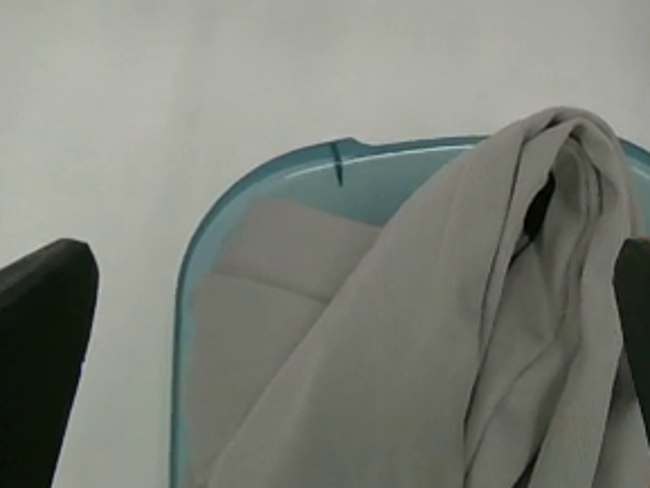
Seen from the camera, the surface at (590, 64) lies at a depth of 0.543 meters.
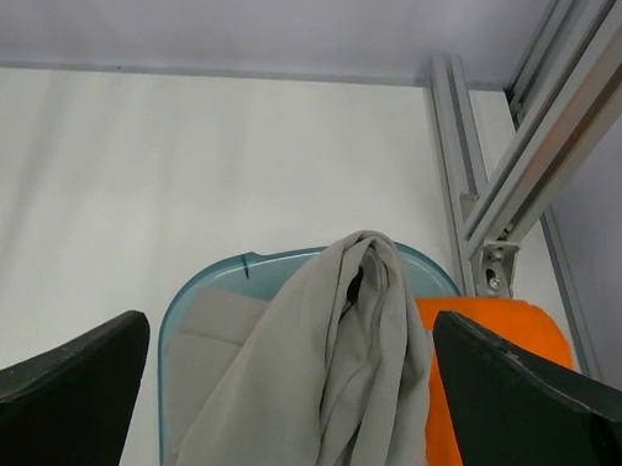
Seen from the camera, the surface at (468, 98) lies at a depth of 0.619 meters.
